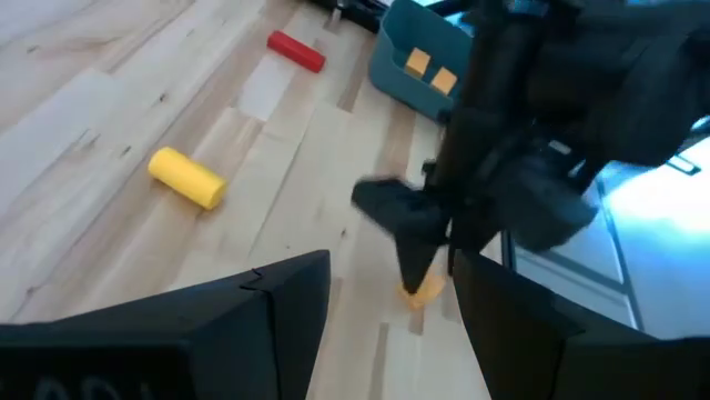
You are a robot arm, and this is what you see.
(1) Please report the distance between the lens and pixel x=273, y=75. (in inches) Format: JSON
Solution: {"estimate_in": 18.1}
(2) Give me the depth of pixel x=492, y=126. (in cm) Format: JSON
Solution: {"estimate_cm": 23.1}
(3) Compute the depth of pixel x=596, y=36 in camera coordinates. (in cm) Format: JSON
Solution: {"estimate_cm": 17.6}
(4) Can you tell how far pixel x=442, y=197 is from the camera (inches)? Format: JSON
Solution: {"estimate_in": 10.7}
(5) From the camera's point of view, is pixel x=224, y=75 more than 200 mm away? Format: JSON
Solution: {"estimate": true}
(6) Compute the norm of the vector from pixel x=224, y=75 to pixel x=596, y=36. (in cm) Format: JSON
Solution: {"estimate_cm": 38.0}
